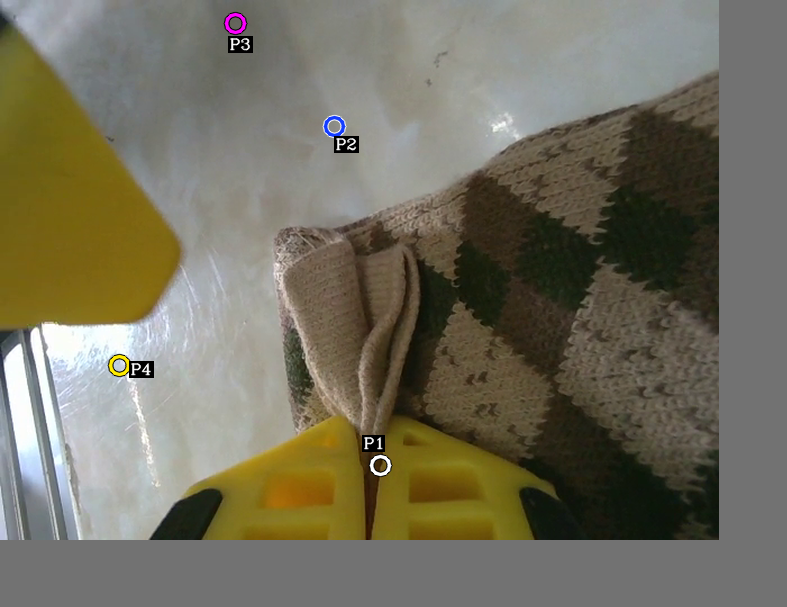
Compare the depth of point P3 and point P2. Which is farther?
point P3

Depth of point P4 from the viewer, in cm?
16.1

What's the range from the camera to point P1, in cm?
7.3

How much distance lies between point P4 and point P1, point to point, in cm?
12.6

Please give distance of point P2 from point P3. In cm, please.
5.8

